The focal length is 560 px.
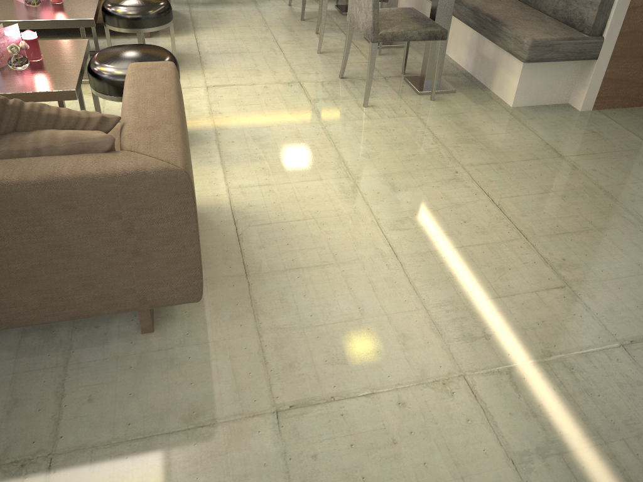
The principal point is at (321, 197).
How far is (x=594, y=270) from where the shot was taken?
7.09 ft

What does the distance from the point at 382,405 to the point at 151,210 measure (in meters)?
0.86

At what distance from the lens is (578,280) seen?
82.9 inches

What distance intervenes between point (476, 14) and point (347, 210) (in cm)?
188

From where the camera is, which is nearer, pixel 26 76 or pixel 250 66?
pixel 26 76

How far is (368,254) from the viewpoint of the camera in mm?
2172

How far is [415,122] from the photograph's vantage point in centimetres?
317

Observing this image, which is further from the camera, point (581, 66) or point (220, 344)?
point (581, 66)

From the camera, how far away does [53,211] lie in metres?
1.42

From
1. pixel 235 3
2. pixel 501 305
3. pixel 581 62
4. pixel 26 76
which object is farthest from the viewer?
pixel 235 3

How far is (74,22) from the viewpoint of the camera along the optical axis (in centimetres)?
311

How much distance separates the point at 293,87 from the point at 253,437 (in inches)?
94.4

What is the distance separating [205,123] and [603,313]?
83.0 inches

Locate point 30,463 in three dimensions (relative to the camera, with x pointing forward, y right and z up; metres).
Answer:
(1.42, -0.74, -0.68)

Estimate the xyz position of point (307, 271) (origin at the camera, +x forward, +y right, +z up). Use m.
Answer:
(2.07, -0.05, -0.28)

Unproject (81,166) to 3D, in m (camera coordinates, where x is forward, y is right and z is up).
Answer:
(1.43, -0.62, 0.08)

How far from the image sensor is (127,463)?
1.43 m

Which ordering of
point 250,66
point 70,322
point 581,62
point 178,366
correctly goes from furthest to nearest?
point 250,66 > point 581,62 > point 70,322 > point 178,366

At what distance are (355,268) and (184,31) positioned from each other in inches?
115

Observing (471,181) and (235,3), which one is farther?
(235,3)

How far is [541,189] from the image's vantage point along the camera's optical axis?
2632mm

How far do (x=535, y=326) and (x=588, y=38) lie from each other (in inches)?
78.0

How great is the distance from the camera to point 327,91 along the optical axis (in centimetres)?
346
